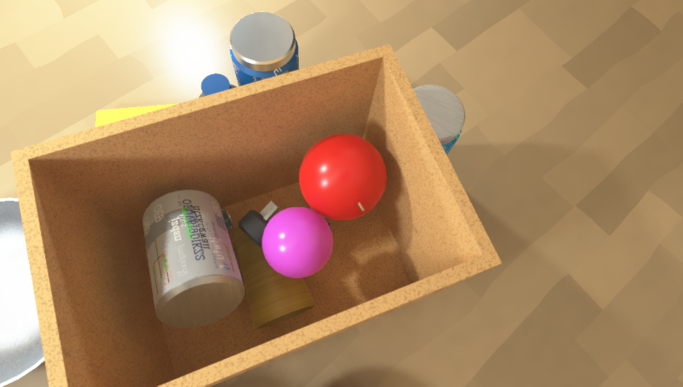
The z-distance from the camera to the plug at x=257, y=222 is 42.4 cm.
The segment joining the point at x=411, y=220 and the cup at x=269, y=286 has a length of 15.9 cm.
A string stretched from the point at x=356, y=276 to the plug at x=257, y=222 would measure 15.0 cm.
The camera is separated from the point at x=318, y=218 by 39.4 cm.
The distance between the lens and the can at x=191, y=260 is 35.2 cm.
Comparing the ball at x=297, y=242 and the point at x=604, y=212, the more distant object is the point at x=604, y=212.
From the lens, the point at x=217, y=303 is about 37.1 cm away.
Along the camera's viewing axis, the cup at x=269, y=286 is 43.6 cm out.
